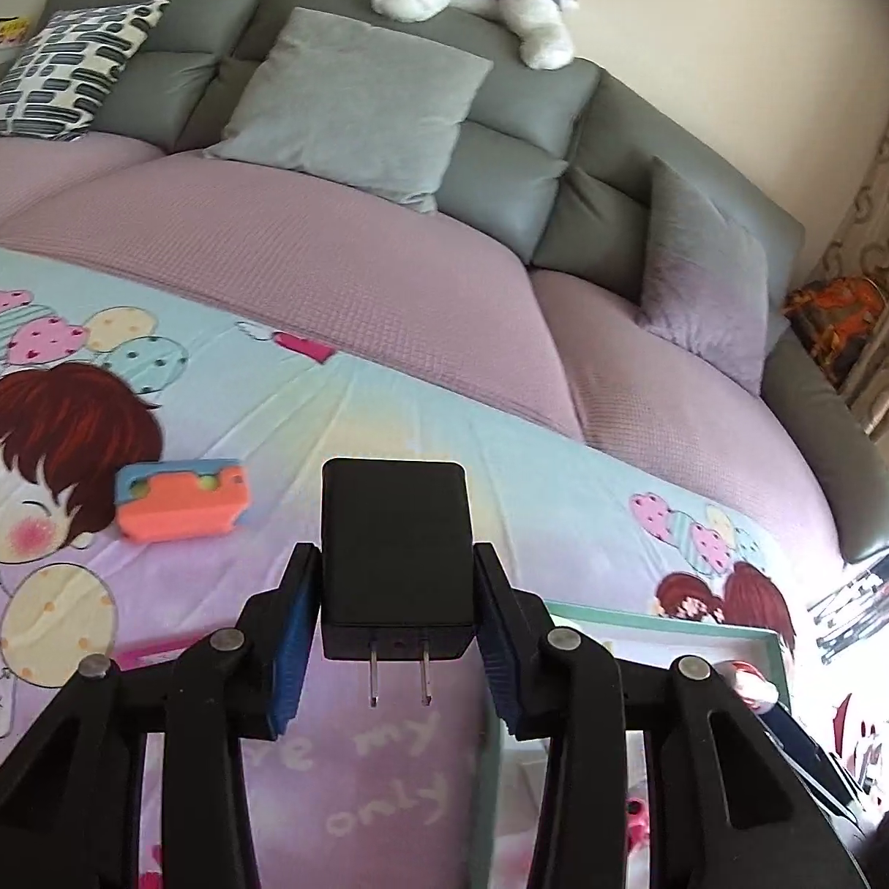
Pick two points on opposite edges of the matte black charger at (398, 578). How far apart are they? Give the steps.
Physical size ≈ 5.4 cm
Edges: (398, 461), (398, 660)
Apparent size = 660 − 461 = 199 px
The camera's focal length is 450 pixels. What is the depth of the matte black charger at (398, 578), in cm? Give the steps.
Depth = focal length × physical size / apparent size = 450 × 5.4 / 199 = 12.2 cm
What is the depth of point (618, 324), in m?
0.67
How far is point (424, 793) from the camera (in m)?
0.16
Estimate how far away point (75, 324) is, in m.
0.27
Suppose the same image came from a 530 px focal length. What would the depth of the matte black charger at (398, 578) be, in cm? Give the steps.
Depth = focal length × physical size / apparent size = 530 × 5.4 / 199 = 14.4 cm
